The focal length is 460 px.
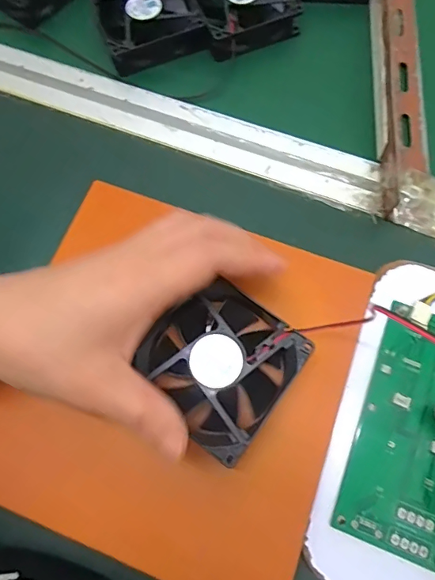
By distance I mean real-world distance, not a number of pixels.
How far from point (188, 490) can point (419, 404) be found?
0.145 metres

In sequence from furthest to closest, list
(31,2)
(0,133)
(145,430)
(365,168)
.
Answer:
(0,133), (31,2), (365,168), (145,430)

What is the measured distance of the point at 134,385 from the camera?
0.215 metres

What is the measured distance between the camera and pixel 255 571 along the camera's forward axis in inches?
10.12

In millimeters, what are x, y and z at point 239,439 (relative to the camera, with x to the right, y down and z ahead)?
(11, 77, 247)

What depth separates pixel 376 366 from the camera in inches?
11.12

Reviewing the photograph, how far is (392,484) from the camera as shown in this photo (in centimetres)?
26.5

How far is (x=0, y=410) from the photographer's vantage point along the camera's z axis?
28.3 cm

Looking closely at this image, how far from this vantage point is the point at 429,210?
1.057ft

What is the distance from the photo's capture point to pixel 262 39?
0.371 metres

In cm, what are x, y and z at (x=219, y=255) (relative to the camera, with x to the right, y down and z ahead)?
(0.1, -1.8, 23.1)

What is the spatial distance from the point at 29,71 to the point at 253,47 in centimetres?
19.3

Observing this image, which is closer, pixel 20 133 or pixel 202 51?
pixel 202 51

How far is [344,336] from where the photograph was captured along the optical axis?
0.941 feet

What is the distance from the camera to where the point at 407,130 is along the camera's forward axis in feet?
1.126

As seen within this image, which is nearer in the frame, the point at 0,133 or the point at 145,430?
the point at 145,430

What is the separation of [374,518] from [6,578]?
19.5 cm

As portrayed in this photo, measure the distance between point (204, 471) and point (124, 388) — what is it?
0.322 ft

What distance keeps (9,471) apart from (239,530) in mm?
138

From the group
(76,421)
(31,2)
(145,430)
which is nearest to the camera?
(145,430)

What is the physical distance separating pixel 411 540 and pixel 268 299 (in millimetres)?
150

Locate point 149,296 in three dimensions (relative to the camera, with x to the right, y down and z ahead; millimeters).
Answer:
(-32, 3, 216)

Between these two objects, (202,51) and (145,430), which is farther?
(202,51)
